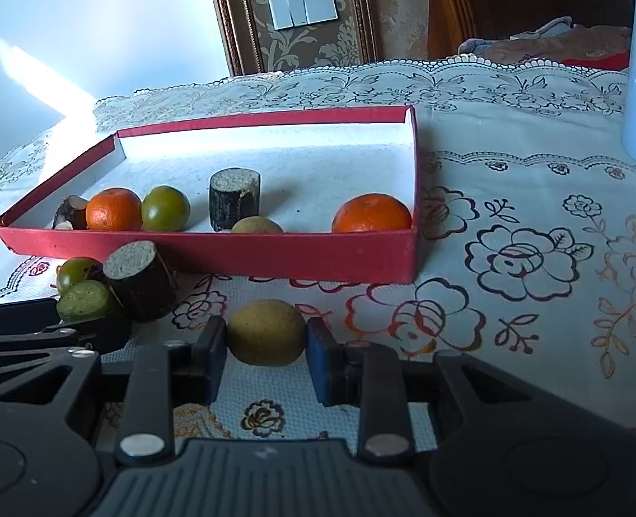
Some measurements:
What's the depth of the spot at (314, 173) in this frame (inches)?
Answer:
12.8
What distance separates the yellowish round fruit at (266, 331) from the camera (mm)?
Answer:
135
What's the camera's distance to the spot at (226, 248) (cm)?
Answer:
21.9
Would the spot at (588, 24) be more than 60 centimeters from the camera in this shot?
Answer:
Yep.
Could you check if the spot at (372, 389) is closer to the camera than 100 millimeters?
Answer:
Yep.
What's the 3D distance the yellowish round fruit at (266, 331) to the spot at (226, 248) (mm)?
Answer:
94
